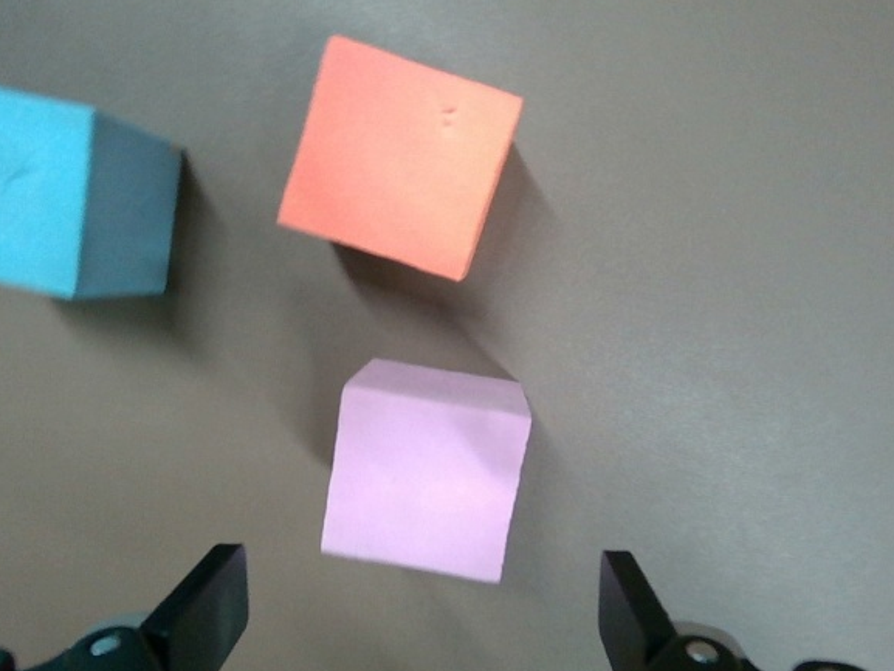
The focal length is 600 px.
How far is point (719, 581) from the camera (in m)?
0.261
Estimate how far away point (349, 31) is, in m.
0.237
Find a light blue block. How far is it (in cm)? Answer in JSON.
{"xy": [56, 191], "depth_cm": 19.3}
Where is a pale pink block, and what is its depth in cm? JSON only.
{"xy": [428, 470], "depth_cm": 19.9}
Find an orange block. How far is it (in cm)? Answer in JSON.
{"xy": [398, 155], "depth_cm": 18.6}
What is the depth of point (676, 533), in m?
0.259
